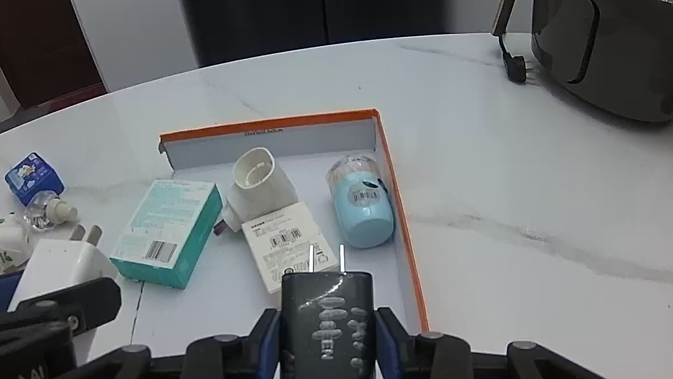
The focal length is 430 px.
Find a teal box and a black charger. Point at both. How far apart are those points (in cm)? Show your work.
Teal box: pixel (159, 248), depth ≈ 33.4 cm
Black charger: pixel (326, 309), depth ≈ 13.4 cm
Difference in the image plane ≈ 13.9 cm
Depth difference = 33.4 − 13.4 = 20.0 cm
Distance = √(difference in the image plane² + depth difference²) = √(13.9² + 20.0²) = 24.4 cm
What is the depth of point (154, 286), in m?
0.35
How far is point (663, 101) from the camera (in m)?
0.39
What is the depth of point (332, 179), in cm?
36.1
